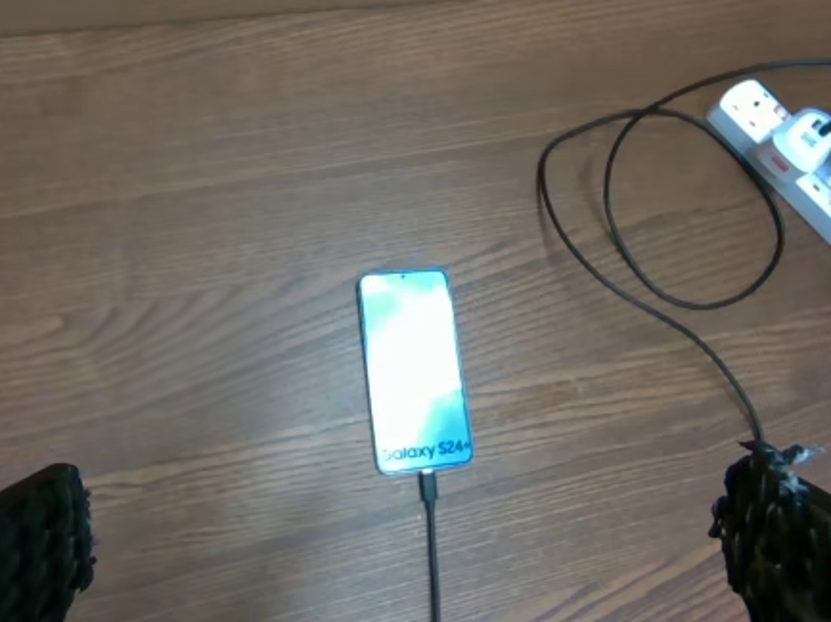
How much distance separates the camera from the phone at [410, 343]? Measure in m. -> 0.500
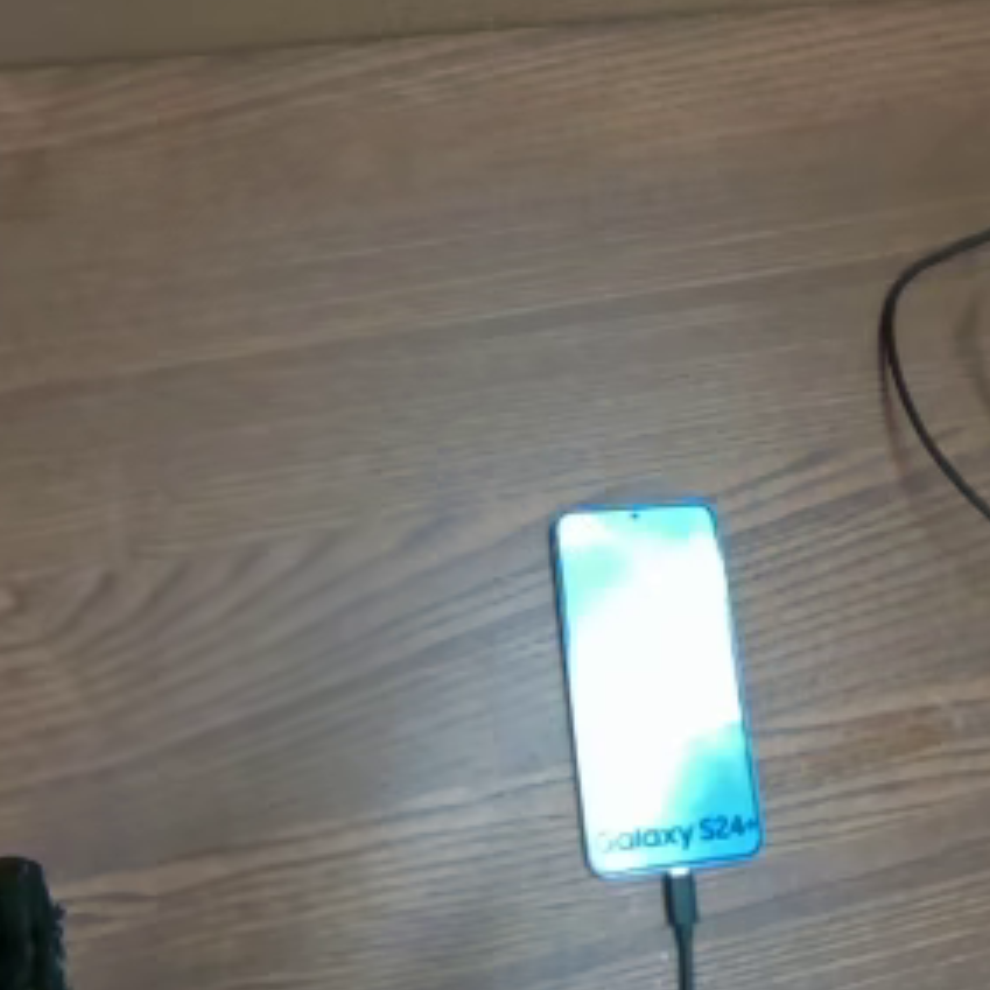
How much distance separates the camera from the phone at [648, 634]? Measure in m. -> 0.500
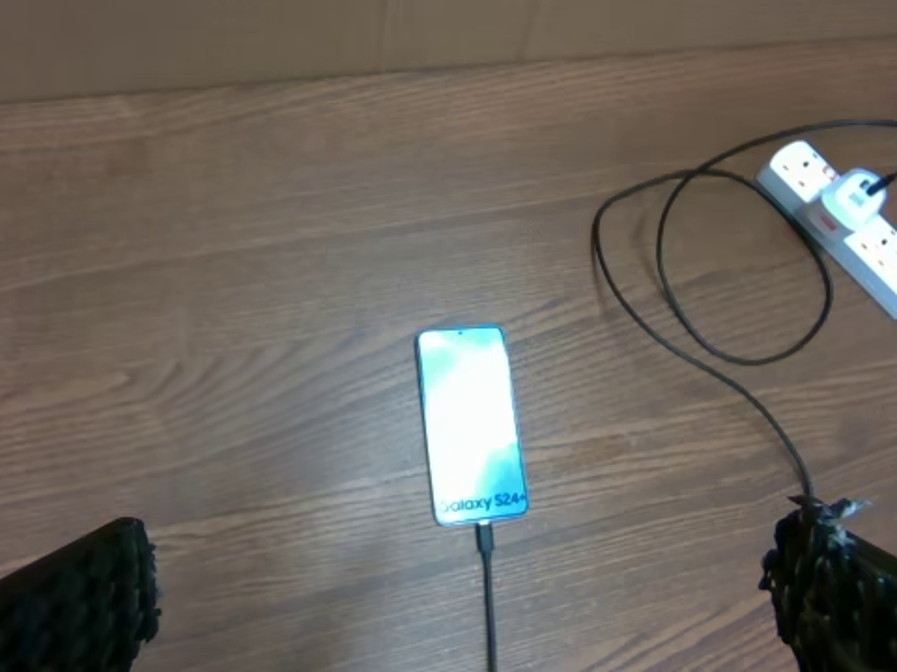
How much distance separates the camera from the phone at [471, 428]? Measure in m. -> 0.493
